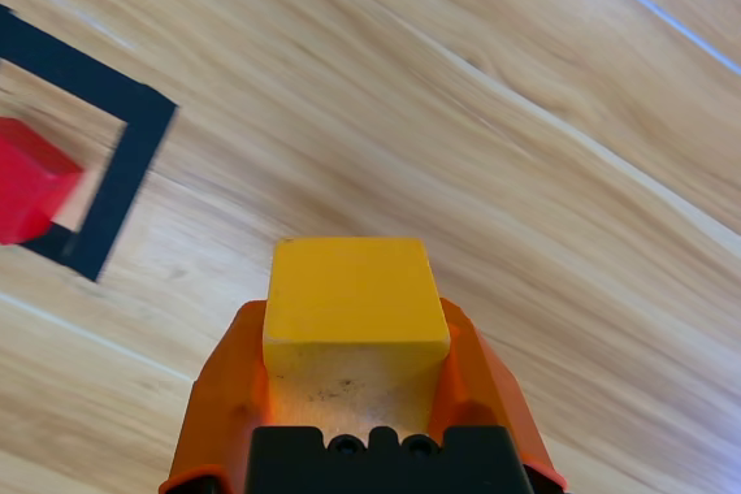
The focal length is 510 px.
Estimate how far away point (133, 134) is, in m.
0.25
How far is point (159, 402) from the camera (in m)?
0.29
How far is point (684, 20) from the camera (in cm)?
25.1
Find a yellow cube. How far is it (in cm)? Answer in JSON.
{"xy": [355, 325], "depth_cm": 11.7}
